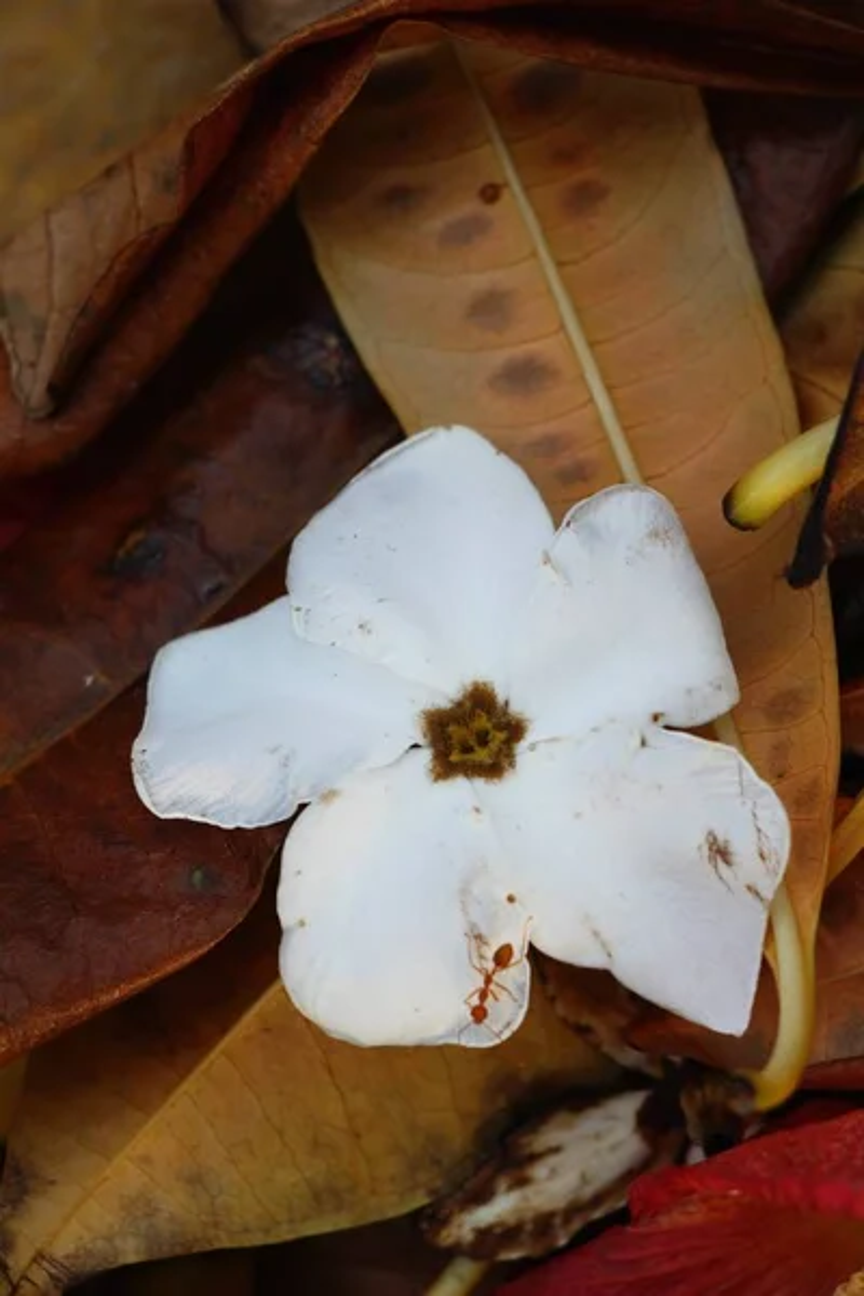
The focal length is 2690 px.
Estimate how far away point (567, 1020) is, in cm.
25.4
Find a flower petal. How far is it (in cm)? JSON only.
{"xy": [646, 862], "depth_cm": 22.9}
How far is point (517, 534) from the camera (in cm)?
23.5
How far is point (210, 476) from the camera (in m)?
0.256
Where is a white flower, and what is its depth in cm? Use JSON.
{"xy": [478, 752], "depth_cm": 23.4}
